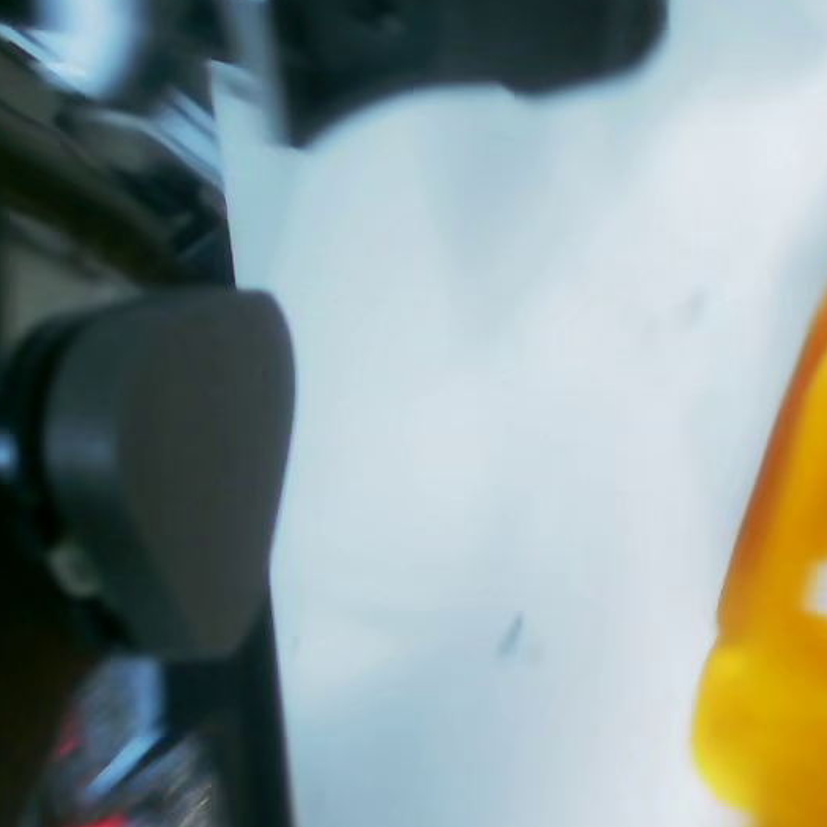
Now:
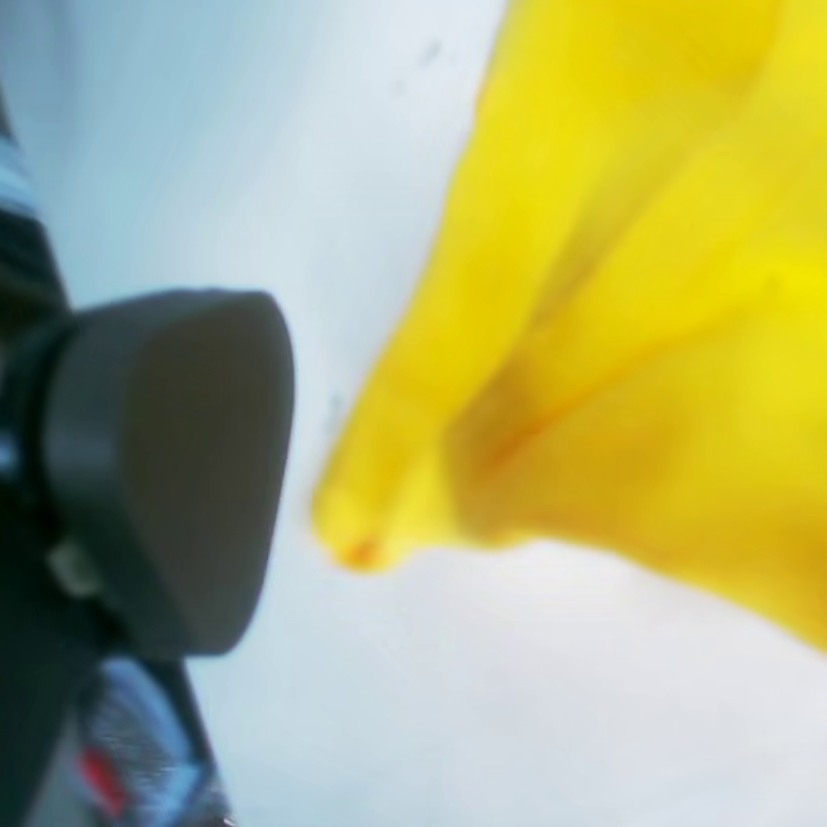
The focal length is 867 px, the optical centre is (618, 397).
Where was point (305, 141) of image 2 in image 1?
[536, 351]
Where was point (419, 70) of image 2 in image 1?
[672, 341]
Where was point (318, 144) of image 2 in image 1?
[549, 361]
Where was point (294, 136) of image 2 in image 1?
[525, 339]
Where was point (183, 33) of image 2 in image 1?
[427, 169]
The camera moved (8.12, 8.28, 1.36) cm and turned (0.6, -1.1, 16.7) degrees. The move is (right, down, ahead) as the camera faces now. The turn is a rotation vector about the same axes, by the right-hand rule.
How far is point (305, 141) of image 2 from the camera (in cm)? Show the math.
Match in image 1: (536, 351)
Lens distortion: small
Without the rotation = (536, 351) rotated by (-0.6, 1.1, -16.7) degrees = (544, 383)
Parallax in y = 383 - 141 = 242 px
Pixels from centre = 383 - 397 = -14 px
Depth = (focal length * move down - pixels from centre * move ahead) / parallax = (867 * 8.28 - (-14) * 1.36) / 242 = (7178.76 - (-19.04)) / 242 = 7197.8 / 242 = 29.7 cm
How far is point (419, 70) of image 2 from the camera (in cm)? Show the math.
Match in image 1: (672, 341)
Lens distortion: small
Without the rotation = (672, 341) rotated by (-0.6, 1.1, -16.7) degrees = (671, 334)
Parallax in y = 334 - 70 = 264 px
Pixels from centre = 334 - 397 = -63 px
Depth = (focal length * move down - pixels from centre * move ahead) / parallax = (867 * 8.28 - (-63) * 1.36) / 264 = (7178.76 - (-85.68)) / 264 = 7264.44 / 264 = 27.5 cm
